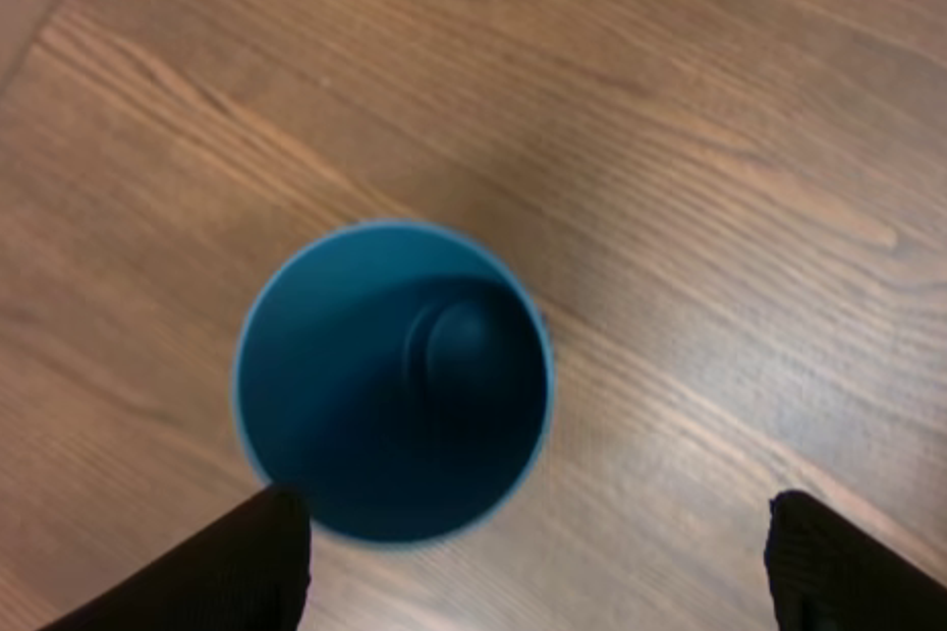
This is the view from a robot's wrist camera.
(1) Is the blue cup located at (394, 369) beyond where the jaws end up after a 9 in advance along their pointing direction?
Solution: No
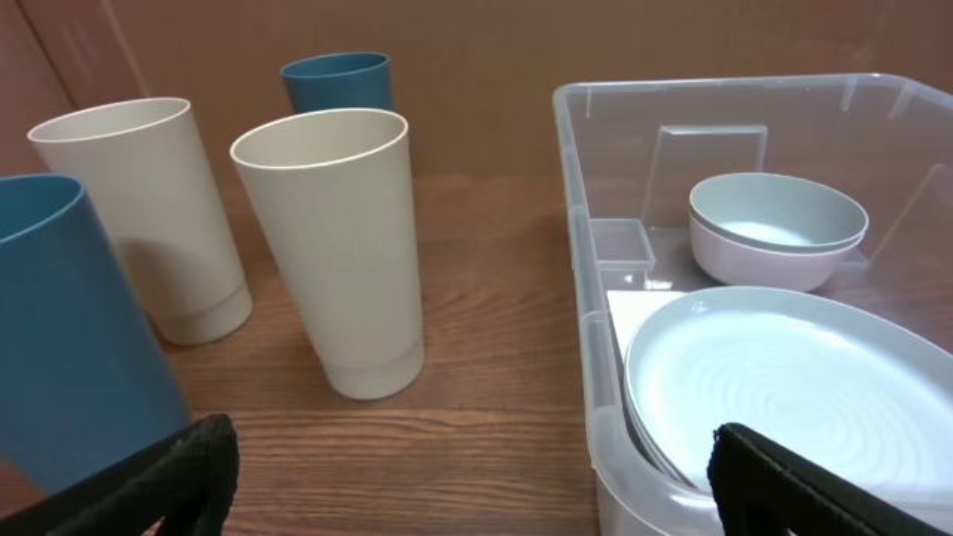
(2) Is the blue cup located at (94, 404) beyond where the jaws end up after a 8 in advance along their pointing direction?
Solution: No
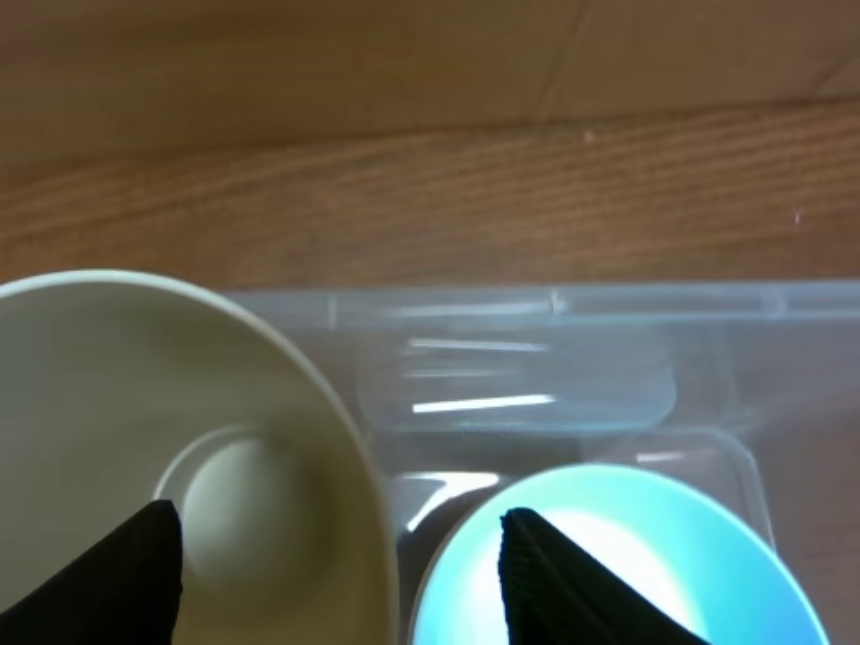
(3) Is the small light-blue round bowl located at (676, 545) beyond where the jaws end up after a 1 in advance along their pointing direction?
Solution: Yes
